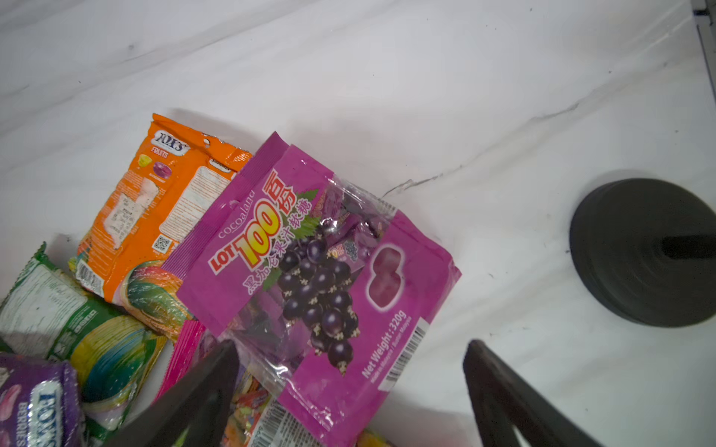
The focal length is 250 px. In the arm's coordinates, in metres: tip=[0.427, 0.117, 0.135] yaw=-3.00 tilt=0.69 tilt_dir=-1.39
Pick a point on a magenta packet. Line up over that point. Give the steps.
Magenta packet: pixel (324, 261)
Going straight down, the gripper lands at: (354, 326)
Error right in the image ≈ -0.021 m
Error up in the image ≈ 0.037 m
Image right, in the arm's axes = (cos(yaw), sin(yaw)) = (cos(-3.00), sin(-3.00)) = (-0.990, -0.141)
Image up, in the arm's axes = (-sin(yaw), cos(yaw)) = (0.141, -0.990)
Move = error right × image right + error up × image up = -0.021 × (-0.990, -0.141) + 0.037 × (0.141, -0.990) = (0.026, -0.034) m
New position = tip + move = (0.427, 0.117) + (0.026, -0.034) = (0.453, 0.083) m
Distance to move = √(0.026² + (-0.034)²) = 0.043 m
Lined up already (within 0.02 m)? 0.043 ≥ 0.02, so no
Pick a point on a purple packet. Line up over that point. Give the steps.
Purple packet: pixel (53, 419)
Going straight down, the gripper lands at: (354, 326)
Error right in the image ≈ -0.190 m
Error up in the image ≈ -0.057 m
Image right, in the arm's axes = (cos(yaw), sin(yaw)) = (cos(-3.00), sin(-3.00)) = (-0.990, -0.141)
Image up, in the arm's axes = (-sin(yaw), cos(yaw)) = (0.141, -0.990)
Move = error right × image right + error up × image up = -0.190 × (-0.990, -0.141) + (-0.057) × (0.141, -0.990) = (0.180, 0.083) m
New position = tip + move = (0.427, 0.117) + (0.180, 0.083) = (0.607, 0.200) m
Distance to move = √(0.180² + 0.083²) = 0.198 m
Lined up already (within 0.02 m)? 0.198 ≥ 0.02, so no
